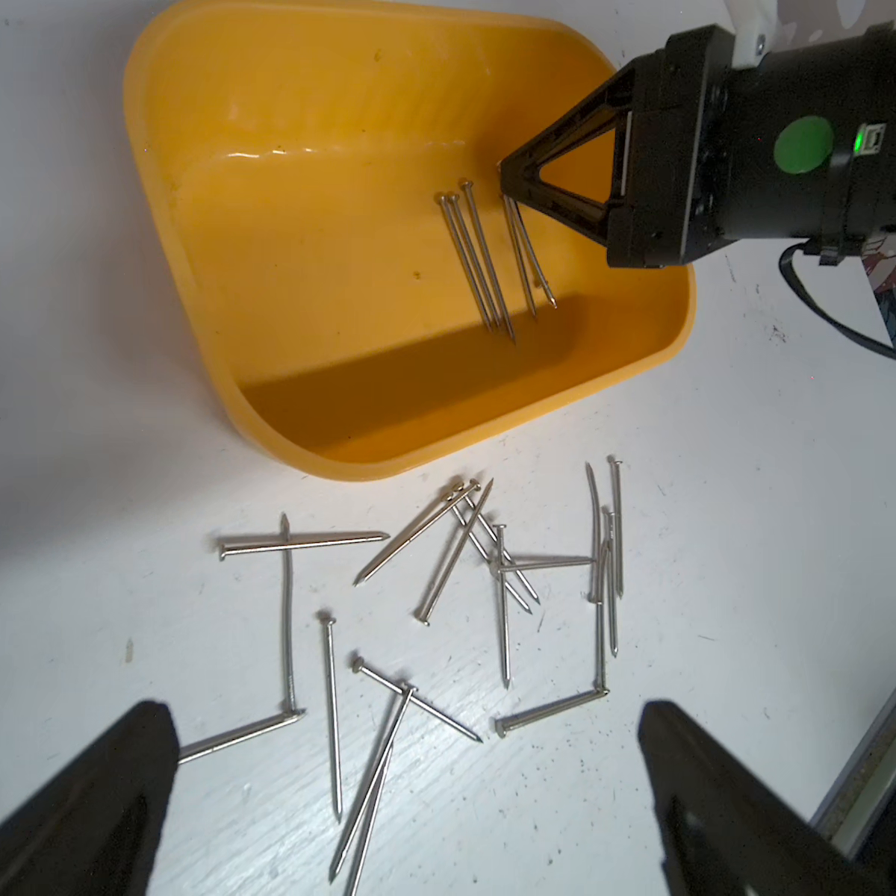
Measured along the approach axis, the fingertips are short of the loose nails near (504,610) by 12.4 cm.
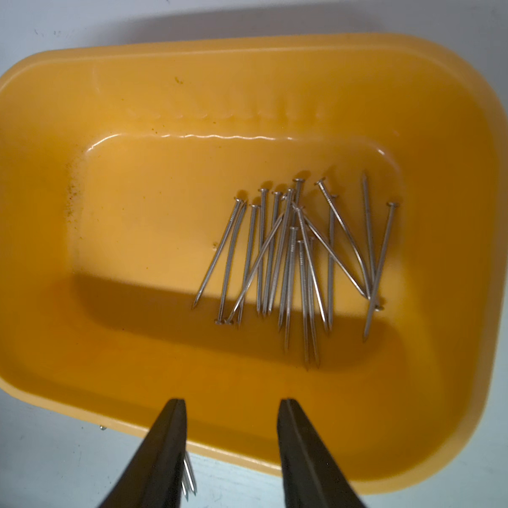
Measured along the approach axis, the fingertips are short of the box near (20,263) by 8.8 cm.
